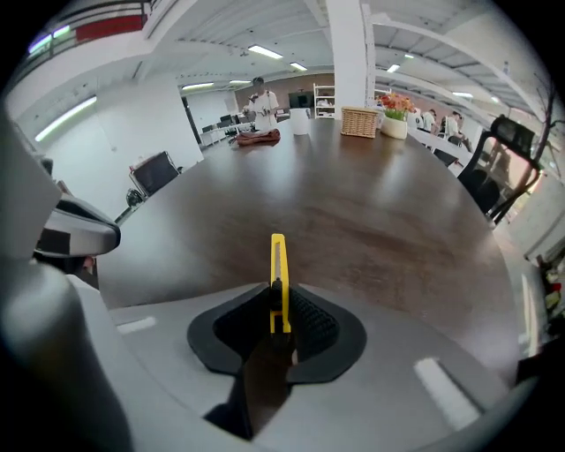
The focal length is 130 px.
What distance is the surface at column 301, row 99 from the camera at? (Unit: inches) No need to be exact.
Looks like 153 inches.
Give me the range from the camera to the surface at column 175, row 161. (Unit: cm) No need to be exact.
Its depth is about 246 centimetres.
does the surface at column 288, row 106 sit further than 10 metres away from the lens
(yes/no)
No.
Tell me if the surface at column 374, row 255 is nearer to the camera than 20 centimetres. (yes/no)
Yes.
